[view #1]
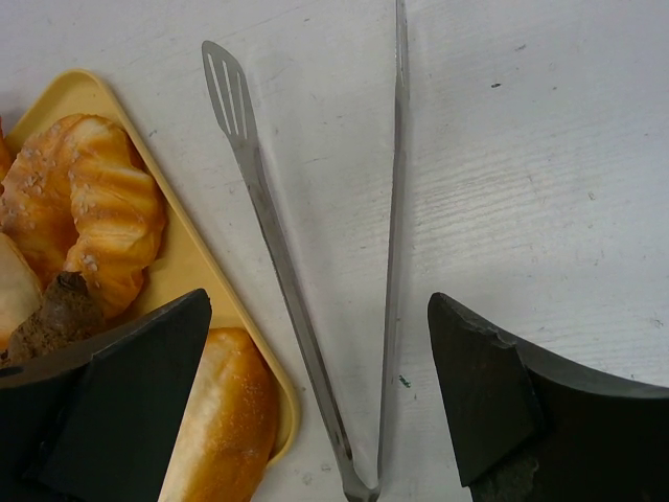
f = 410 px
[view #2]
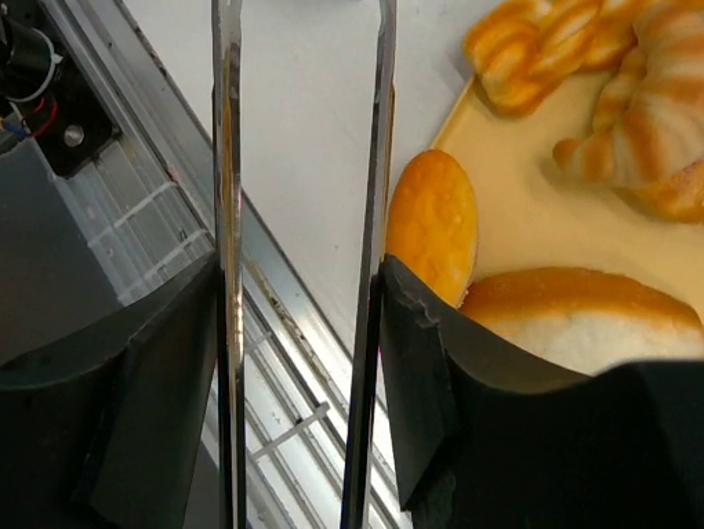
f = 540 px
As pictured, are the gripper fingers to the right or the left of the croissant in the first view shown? right
